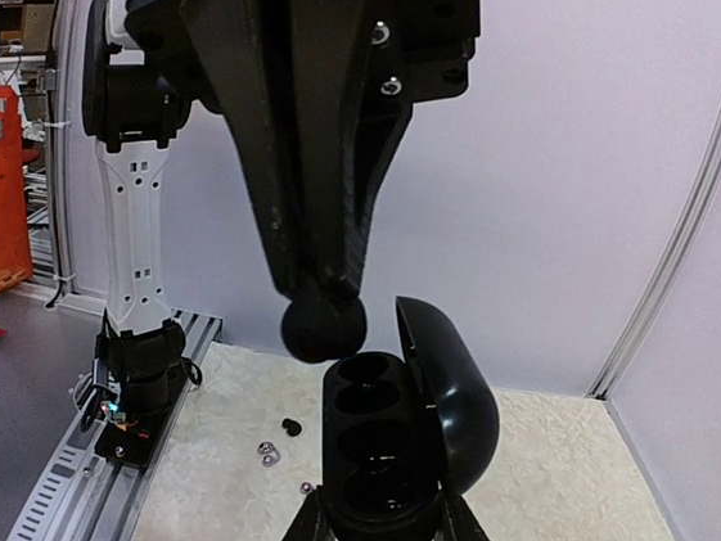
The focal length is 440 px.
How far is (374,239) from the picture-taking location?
637 mm

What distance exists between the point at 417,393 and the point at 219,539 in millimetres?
402

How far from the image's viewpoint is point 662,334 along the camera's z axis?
0.64m

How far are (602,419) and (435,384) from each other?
2.476 feet

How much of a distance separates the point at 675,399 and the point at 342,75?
0.75 metres

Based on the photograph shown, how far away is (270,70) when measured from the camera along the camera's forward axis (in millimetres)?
84

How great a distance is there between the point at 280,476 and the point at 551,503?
35.6 centimetres

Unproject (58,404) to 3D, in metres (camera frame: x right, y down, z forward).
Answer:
(-0.393, 0.168, 0.457)

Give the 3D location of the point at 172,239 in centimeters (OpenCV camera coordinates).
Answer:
(-29.5, -5.0, 64.7)

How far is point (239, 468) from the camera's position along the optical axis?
462mm

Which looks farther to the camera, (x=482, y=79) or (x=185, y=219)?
(x=185, y=219)

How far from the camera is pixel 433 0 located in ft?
0.35

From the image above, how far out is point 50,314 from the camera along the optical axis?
0.60 metres

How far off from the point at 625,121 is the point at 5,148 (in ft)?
3.14

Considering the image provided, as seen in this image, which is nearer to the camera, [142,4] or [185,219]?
[142,4]

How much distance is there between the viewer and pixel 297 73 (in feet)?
0.27

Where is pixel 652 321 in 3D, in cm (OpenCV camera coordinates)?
(52.6, 9.0, 66.6)

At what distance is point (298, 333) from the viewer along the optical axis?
8.5 cm

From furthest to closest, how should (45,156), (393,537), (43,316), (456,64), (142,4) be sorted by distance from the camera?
(43,316) > (45,156) > (456,64) > (142,4) > (393,537)

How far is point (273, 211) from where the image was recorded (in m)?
0.09

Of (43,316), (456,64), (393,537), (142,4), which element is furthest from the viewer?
(43,316)

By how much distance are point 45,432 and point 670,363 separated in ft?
3.05

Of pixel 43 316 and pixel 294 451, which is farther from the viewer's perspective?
pixel 43 316
